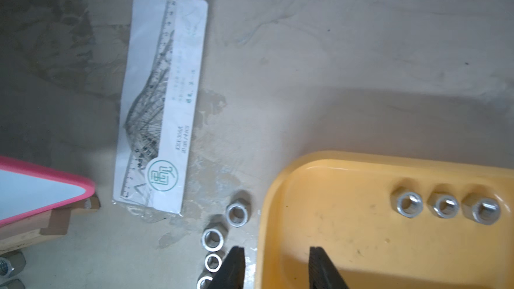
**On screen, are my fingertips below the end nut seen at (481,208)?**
Yes

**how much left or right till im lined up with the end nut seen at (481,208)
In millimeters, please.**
Right 193 mm

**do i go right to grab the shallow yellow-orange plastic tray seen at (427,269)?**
Yes

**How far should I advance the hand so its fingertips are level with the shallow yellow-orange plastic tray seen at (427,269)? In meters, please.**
Approximately 0.065 m

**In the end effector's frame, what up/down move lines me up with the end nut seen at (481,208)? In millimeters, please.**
Down 43 mm

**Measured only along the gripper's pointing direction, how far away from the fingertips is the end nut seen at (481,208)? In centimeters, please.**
Approximately 8.2 cm

